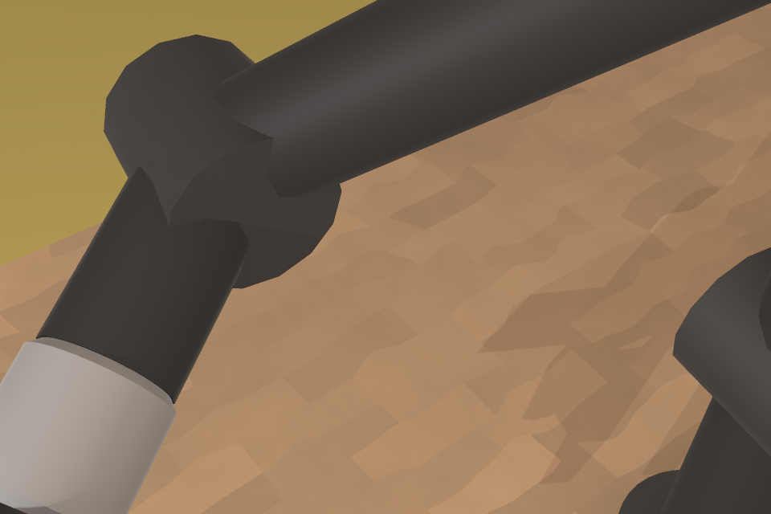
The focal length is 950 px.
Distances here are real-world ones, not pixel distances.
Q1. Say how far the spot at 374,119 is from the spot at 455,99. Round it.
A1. 2 centimetres

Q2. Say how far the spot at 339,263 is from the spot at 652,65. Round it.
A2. 30 centimetres

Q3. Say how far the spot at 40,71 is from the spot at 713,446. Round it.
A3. 190 centimetres

